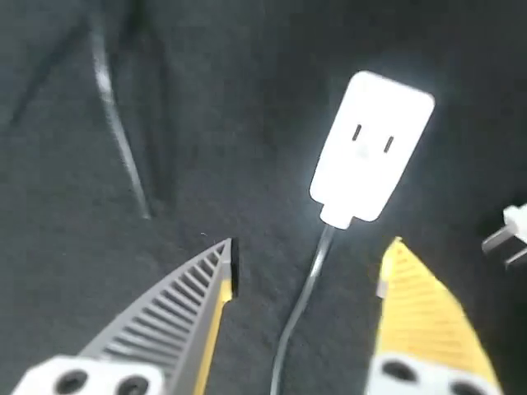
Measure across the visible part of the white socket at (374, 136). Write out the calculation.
Physical span ≈ 6.0 cm
Opposite edges: (338, 227), (396, 82)
Span in the image = √((396 − 338)² + (227 − 82)²) = 156 px
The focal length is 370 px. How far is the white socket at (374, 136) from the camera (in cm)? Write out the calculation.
Depth = focal length × physical span / span in the image = 370 × 6.0 / 156 = 14.2 cm
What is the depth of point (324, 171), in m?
0.142
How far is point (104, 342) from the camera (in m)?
0.082
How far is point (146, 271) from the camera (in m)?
0.187
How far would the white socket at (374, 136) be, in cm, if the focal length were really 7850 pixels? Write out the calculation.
Depth = focal length × physical span / span in the image = 7850 × 6.0 / 156 = 301.9 cm
